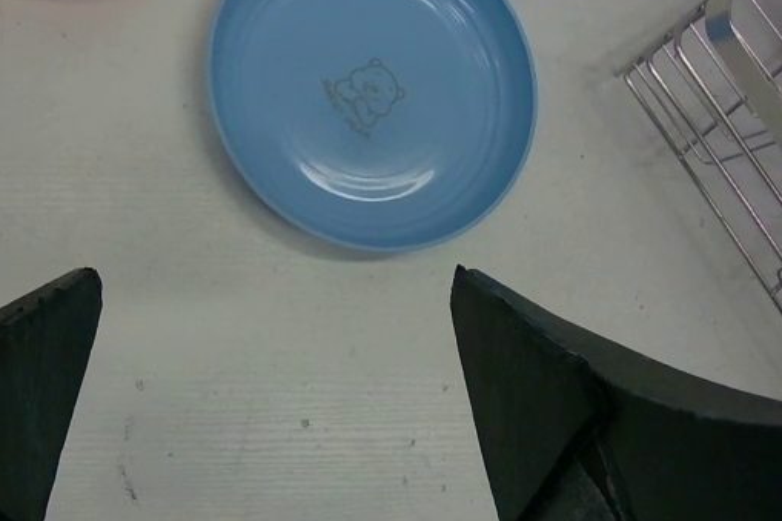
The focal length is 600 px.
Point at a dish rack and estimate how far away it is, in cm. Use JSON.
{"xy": [735, 49], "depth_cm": 29.3}
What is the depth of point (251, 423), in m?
0.32
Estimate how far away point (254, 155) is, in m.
0.33
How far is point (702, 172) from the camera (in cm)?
41.0
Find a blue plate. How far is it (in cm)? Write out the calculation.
Pixel: (374, 80)
Opposite edges: (209, 83), (533, 83)
Apparent size = 533 - 209 = 324 px
Physical size ≈ 19.2 cm
Depth = focal length · physical size / apparent size = 600 · 19.2 / 324 = 35.6 cm
